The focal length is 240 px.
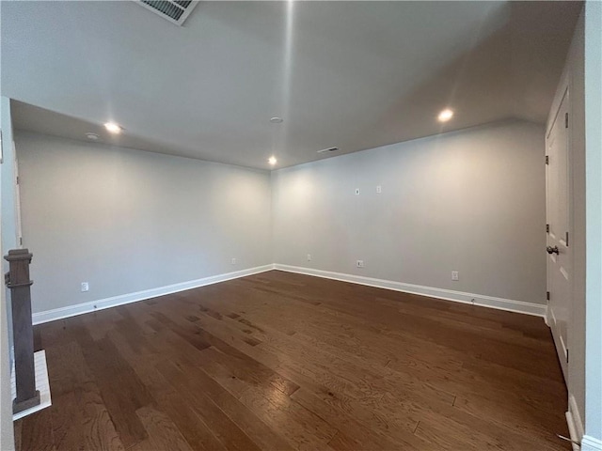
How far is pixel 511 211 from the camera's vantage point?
9.85 ft

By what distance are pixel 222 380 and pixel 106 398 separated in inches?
30.6

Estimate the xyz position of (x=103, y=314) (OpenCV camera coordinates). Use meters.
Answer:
(-2.66, 1.20, 3.23)

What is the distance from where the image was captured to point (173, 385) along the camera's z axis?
180 centimetres

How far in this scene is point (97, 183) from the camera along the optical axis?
11.4ft

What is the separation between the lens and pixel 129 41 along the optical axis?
1.56 m

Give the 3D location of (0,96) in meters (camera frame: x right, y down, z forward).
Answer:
(-2.66, -1.15, 2.12)

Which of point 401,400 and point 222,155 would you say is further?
point 222,155

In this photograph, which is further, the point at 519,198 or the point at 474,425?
the point at 519,198

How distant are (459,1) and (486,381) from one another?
2.48m

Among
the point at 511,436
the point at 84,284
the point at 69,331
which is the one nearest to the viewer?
the point at 511,436

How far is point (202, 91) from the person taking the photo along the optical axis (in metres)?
2.17

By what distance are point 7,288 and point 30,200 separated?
1852 millimetres

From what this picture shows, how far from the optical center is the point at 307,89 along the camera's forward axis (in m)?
2.20

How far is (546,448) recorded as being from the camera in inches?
49.8

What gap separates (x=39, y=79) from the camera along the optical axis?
1.91 metres

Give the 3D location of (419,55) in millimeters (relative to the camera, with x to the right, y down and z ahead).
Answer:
(863, -1241, 1750)

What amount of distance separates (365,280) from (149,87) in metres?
4.03

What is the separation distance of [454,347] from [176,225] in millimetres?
4325

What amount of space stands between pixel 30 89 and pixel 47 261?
216cm

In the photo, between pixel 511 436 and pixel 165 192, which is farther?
pixel 165 192

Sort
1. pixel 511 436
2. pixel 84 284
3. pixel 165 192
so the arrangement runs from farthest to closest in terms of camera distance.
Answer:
1. pixel 165 192
2. pixel 84 284
3. pixel 511 436

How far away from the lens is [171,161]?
13.8 feet
